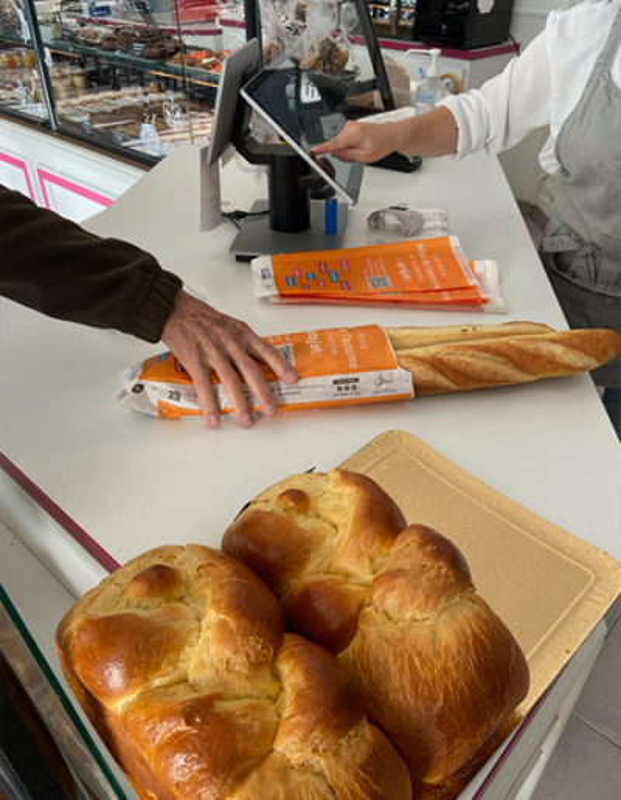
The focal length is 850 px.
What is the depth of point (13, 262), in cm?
101.0
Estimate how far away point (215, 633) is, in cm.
60.6
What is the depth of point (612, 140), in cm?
127.7
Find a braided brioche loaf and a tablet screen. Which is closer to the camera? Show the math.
Braided brioche loaf: pixel (387, 613), depth: about 63.5 cm
Tablet screen: pixel (303, 120), depth: about 124.0 cm
Compare the depths: 63.5 < 124.0
Closer: braided brioche loaf
